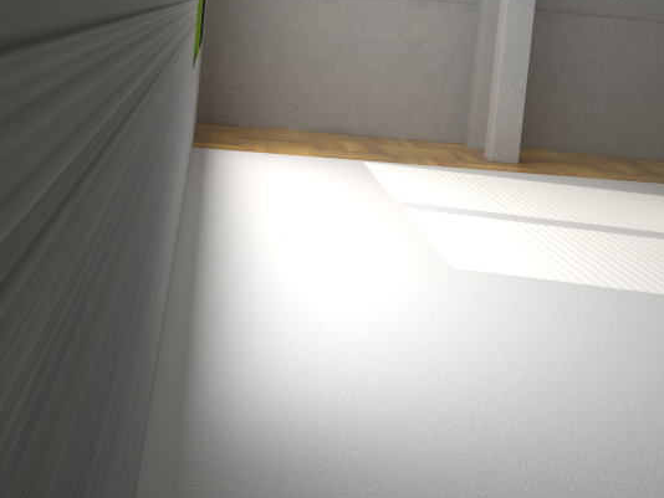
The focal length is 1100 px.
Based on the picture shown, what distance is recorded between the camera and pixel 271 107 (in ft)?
27.3

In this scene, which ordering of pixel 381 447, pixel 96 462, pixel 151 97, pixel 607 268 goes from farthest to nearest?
pixel 607 268 → pixel 381 447 → pixel 151 97 → pixel 96 462

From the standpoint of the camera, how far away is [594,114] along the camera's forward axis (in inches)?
339

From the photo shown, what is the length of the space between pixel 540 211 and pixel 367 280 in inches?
79.9

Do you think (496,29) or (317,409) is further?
(496,29)

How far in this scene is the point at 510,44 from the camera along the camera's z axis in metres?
7.45

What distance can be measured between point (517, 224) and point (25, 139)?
5.07 meters

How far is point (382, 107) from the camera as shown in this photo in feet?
27.6

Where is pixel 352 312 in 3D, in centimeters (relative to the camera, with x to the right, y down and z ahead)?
(7, 20, 364)

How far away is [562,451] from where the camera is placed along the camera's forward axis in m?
2.67

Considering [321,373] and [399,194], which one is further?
[399,194]

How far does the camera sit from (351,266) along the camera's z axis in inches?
167

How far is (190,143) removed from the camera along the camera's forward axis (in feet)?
19.7

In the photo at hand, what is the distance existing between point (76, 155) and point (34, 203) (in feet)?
0.50

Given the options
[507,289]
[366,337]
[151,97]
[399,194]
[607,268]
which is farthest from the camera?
[399,194]

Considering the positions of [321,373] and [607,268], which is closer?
[321,373]

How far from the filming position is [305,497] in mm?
2311

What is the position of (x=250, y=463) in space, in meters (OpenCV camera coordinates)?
(-0.17, 0.45, 2.44)

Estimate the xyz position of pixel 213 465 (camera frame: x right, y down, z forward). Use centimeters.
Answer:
(-25, 45, 242)

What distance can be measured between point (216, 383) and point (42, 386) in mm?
2308

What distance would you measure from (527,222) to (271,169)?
1.63 m

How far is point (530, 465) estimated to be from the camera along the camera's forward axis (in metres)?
2.57

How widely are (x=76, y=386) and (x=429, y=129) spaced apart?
782 centimetres
